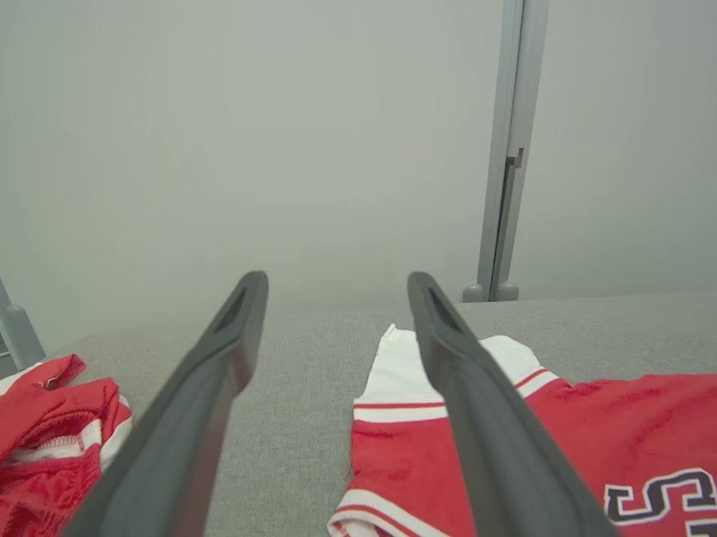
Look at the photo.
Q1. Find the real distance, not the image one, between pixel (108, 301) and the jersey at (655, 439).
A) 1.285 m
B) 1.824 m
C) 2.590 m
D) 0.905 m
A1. D

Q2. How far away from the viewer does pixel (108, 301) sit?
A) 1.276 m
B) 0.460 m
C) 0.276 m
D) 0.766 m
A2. D

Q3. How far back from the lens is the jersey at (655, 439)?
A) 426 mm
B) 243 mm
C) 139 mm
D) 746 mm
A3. B

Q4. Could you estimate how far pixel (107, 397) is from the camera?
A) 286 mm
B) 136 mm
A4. A

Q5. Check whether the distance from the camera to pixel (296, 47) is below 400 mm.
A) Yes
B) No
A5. B

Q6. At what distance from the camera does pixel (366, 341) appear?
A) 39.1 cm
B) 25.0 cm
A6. A

